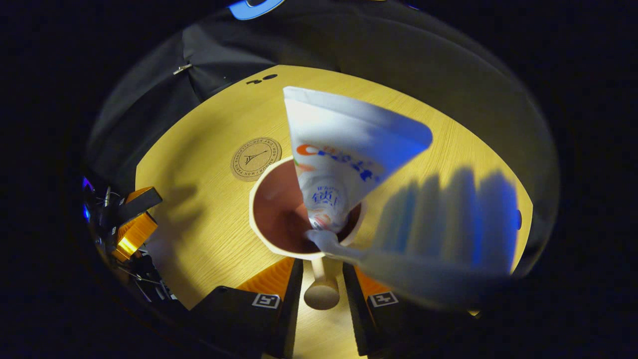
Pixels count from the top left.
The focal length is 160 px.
What's the spatial distance between pixel (189, 174) and pixel (389, 185)?
1. 36 centimeters
2. 72 centimeters
3. 18 centimeters
Answer:
1
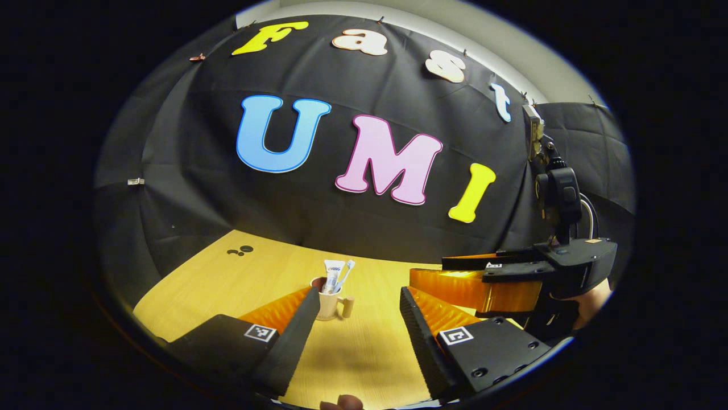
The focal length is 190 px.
What's the spatial distance between pixel (472, 171) and pixel (317, 238)?
1. 74 centimeters
2. 137 centimeters
Answer:
1
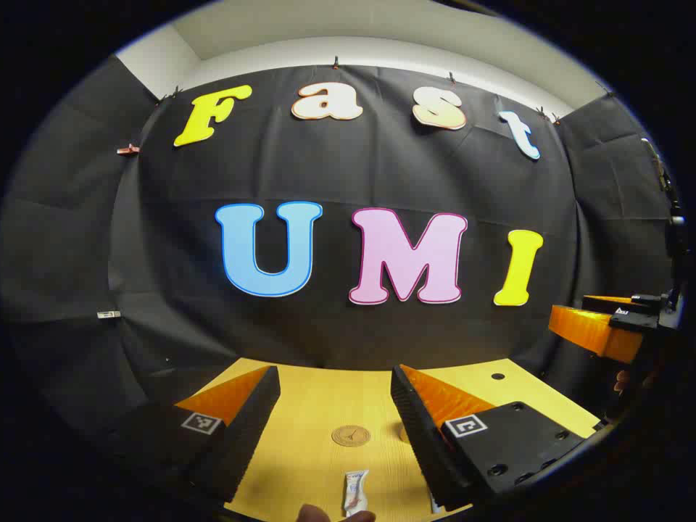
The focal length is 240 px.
What's the spatial distance between pixel (185, 305) and pixel (222, 270)?
1. 12 centimeters
2. 21 centimeters
Answer:
2
